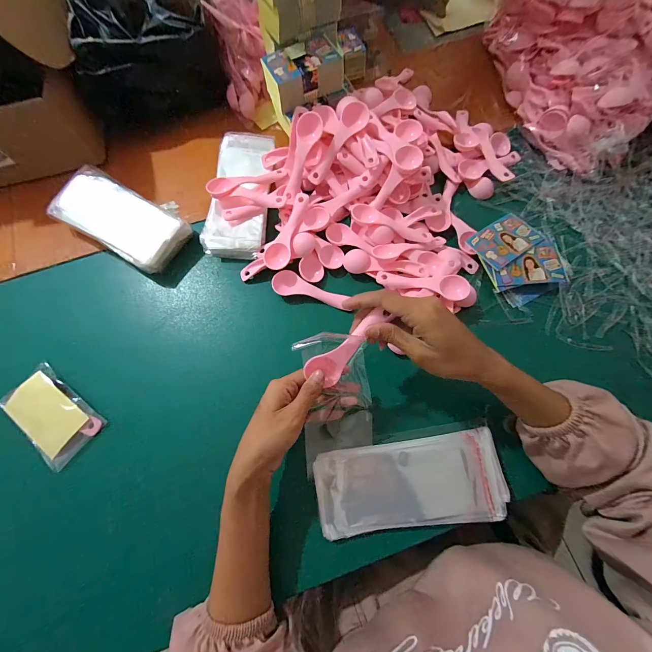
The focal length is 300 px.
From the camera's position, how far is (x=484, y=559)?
0.296 meters

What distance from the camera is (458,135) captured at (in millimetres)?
442

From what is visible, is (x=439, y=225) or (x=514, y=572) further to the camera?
(x=439, y=225)

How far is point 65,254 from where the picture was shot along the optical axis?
430mm

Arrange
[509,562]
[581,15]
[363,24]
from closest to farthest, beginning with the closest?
[509,562]
[581,15]
[363,24]

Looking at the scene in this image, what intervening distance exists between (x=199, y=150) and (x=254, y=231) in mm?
206

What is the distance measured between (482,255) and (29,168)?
67.2 cm

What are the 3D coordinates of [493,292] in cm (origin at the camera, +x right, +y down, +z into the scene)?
(22.4, -4.4, 39.4)

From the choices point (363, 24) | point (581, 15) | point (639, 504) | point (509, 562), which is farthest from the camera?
point (363, 24)

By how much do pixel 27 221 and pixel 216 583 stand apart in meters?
0.559

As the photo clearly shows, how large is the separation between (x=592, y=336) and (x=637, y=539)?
21.9 cm

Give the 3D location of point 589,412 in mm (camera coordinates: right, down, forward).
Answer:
(232, 76, 260)

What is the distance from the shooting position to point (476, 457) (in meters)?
0.321

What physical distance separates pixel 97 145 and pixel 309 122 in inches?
13.18

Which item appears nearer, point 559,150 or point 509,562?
point 509,562

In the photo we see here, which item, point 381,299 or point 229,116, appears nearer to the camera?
point 381,299

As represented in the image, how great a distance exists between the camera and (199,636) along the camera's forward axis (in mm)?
248

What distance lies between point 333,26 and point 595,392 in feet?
1.777

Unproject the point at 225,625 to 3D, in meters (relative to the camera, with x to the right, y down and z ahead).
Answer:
(-0.085, 0.253, 0.250)

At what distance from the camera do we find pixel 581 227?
0.422 meters

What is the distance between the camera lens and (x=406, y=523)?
0.306 meters

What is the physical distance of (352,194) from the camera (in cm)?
40.5

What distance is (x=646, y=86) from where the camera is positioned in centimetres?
40.7
